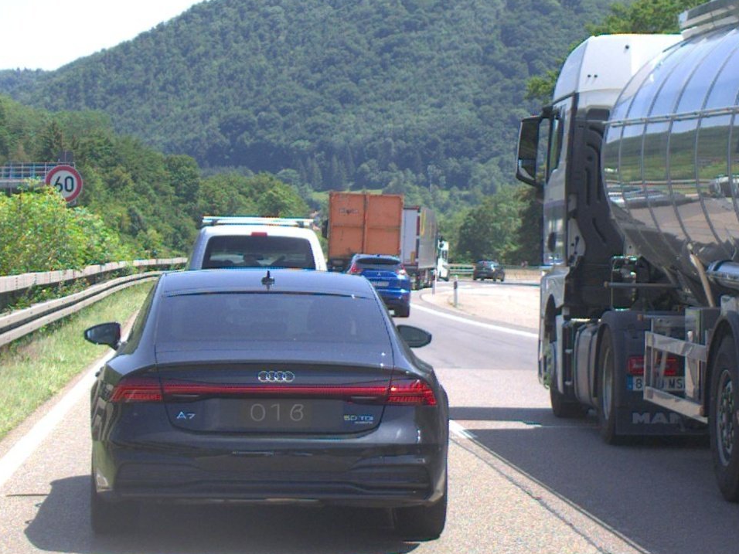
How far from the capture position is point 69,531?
14012 mm

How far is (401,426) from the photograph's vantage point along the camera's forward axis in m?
12.9

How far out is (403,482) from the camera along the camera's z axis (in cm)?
1275

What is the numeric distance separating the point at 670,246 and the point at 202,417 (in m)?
10.3

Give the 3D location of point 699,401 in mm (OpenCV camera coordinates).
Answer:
(2277, 852, 18417)

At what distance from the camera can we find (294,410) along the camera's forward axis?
12.9 metres

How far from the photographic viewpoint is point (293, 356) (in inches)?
508

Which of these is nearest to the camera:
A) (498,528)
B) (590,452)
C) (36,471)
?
(498,528)

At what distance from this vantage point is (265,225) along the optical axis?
27702 millimetres

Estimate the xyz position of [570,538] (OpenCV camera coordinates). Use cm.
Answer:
(106, 137, 1404)

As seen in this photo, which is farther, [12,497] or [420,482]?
[12,497]

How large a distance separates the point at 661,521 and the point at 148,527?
10.5ft

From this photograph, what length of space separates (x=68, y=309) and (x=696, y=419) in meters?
18.0

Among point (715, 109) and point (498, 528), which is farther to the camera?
point (715, 109)

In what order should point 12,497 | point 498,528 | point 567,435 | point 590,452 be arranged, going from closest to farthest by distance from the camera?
point 498,528, point 12,497, point 590,452, point 567,435

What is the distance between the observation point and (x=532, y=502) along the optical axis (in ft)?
52.3

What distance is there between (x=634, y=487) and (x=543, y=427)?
562cm

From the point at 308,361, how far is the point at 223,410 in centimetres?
47

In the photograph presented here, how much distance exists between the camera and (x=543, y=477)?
17.7m

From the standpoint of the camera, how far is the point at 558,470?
60.4 feet

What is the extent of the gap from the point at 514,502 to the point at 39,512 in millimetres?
2924

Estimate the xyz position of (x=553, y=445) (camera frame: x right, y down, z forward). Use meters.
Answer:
(1.44, 1.30, 20.73)
